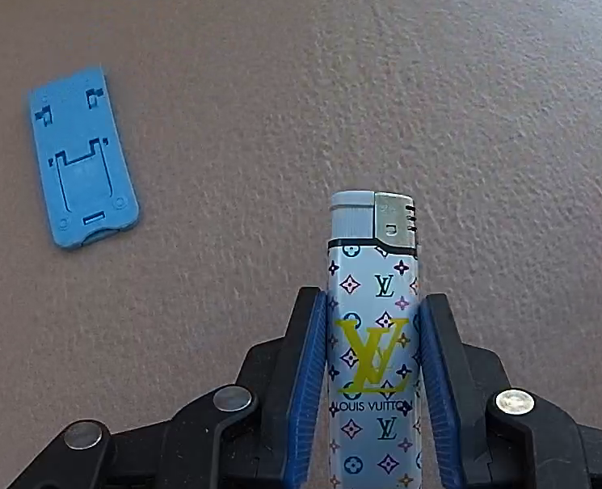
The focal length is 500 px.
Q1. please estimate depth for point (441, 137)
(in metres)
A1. about 0.208 m

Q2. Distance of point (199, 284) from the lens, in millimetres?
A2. about 180 mm

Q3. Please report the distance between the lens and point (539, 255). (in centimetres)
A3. about 19.1 cm

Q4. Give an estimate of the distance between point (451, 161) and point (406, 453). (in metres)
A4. about 0.133 m

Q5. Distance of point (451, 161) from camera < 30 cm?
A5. yes

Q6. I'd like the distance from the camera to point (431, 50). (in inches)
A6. about 8.9 in

